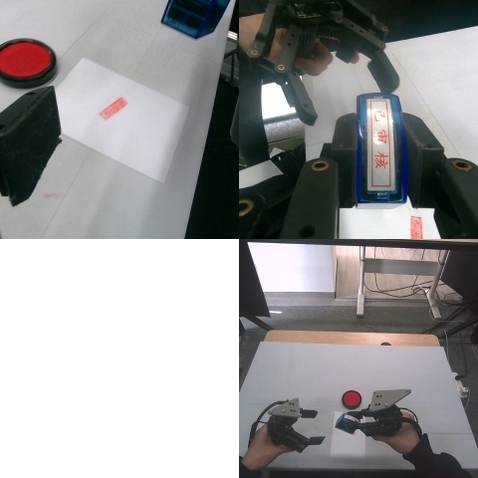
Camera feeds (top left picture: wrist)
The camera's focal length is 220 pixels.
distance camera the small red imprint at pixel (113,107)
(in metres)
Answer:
~0.244 m
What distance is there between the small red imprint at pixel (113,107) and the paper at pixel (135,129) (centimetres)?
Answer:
~3.5 cm
